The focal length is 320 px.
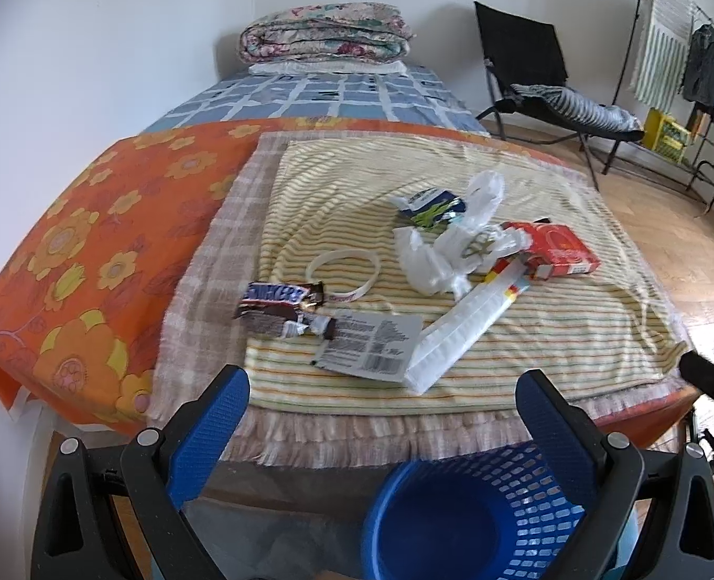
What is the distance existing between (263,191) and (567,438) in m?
0.425

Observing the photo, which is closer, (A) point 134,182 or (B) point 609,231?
(B) point 609,231

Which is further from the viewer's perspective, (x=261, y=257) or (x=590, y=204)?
(x=590, y=204)

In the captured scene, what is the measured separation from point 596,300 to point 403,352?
25.9 cm

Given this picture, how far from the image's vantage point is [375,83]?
101.7 centimetres

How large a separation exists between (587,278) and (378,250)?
0.264 metres

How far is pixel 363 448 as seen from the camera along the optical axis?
0.213 metres

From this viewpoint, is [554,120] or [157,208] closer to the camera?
[157,208]

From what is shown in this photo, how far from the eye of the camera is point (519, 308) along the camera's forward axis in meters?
0.294

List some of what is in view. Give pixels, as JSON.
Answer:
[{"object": "bed", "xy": [64, 262]}]

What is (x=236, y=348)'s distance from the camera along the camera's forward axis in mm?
255

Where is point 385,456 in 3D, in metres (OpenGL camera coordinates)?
(0.019, -0.120, -0.211)

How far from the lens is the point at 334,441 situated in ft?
0.704

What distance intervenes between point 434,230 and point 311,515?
1.485ft

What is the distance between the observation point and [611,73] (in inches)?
48.41

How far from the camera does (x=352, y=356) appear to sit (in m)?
0.250

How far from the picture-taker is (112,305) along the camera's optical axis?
0.289 m

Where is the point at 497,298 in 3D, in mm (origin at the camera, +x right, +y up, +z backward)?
(132, -9, -285)
